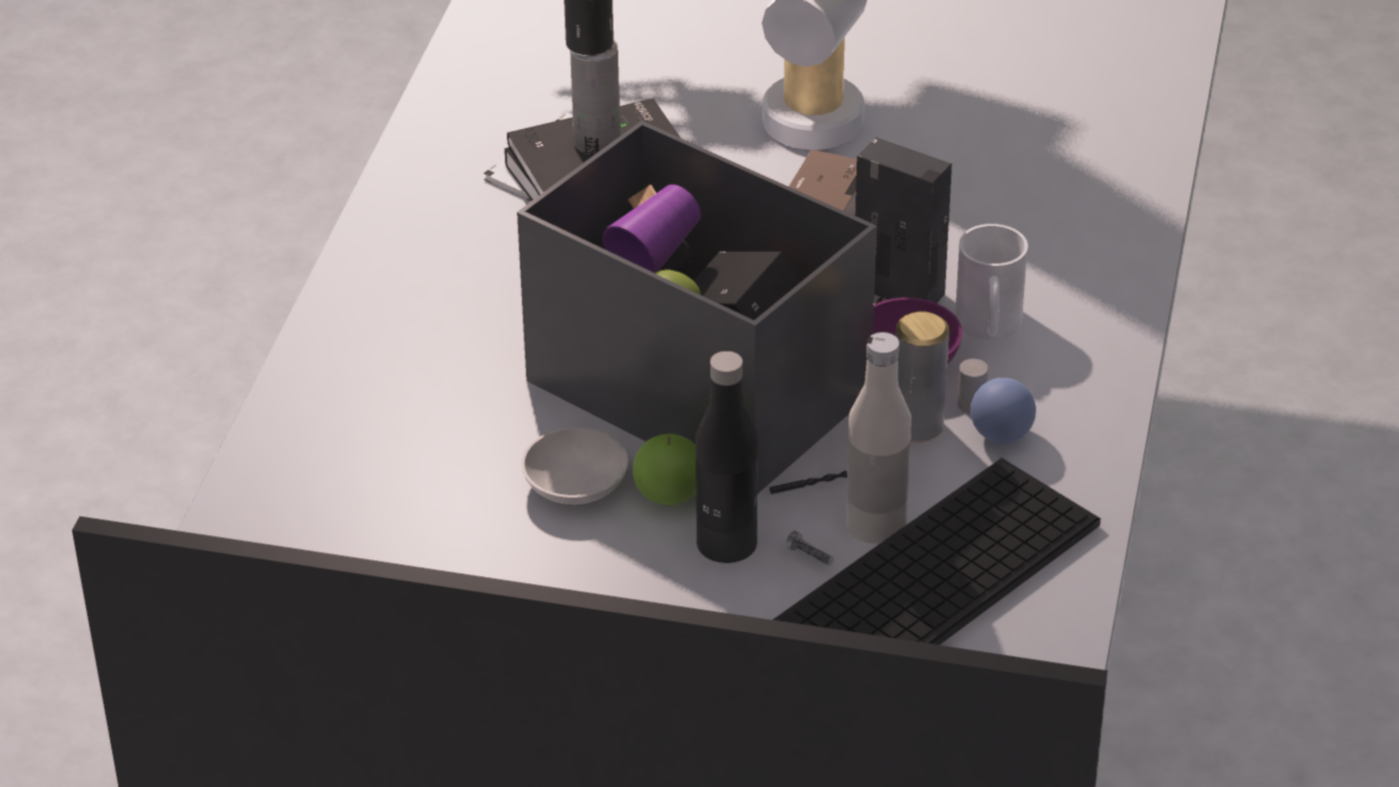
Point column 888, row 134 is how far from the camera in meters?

3.68

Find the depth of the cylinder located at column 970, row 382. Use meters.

3.27

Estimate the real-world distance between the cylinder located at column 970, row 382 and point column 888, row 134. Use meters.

0.50

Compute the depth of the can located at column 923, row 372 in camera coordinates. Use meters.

3.20

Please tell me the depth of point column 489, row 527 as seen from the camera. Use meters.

3.17

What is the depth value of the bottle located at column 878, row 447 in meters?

3.06

